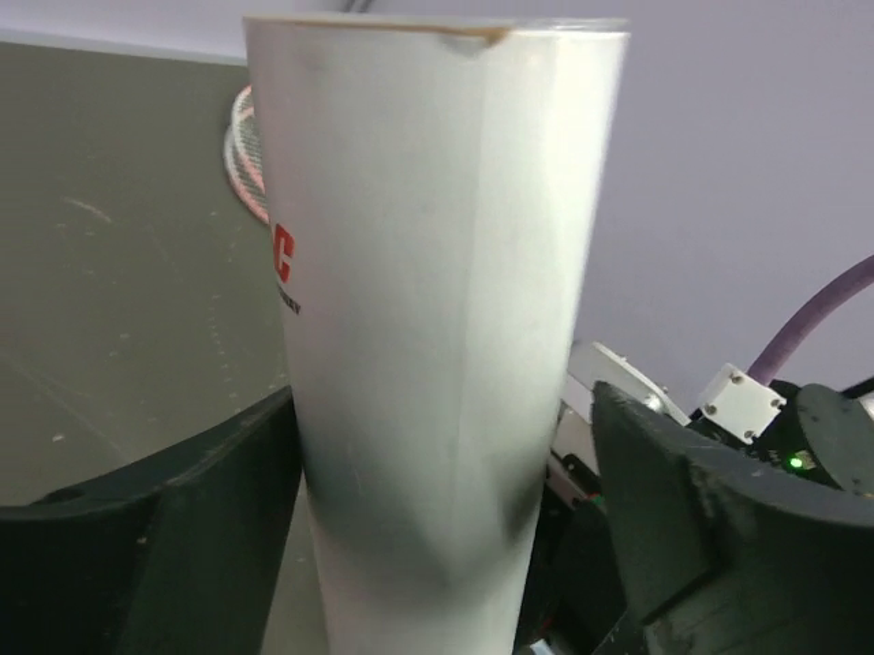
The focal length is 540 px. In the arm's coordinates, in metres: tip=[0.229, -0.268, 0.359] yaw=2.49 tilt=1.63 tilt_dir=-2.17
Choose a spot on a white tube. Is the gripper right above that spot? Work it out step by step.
White tube: pixel (434, 149)
Spot straight below the gripper: (119, 647)
Gap right in the image ≈ -0.053 m, after correcting for the viewing angle (in raw pixels, the point is right of the landing spot)
Gap up in the image ≈ -0.020 m, after correcting for the viewing angle (in raw pixels, the point is above the landing spot)
Image right, in the arm's axes = (cos(yaw), sin(yaw)) = (cos(2.49), sin(2.49)) = (-0.795, 0.606)
Image up, in the arm's axes = (-sin(yaw), cos(yaw)) = (-0.606, -0.795)
Move = gap right · image right + gap up · image up = -0.053 · (-0.795, 0.606) + (-0.020) · (-0.606, -0.795) = (0.054, -0.016) m
New position = tip + move = (0.229, -0.268) + (0.054, -0.016) = (0.283, -0.284) m
Length of the move = √(0.054² + (-0.016)²) = 0.056 m
Lined up (within 0.02 m)? 0.056 ≥ 0.02, so no
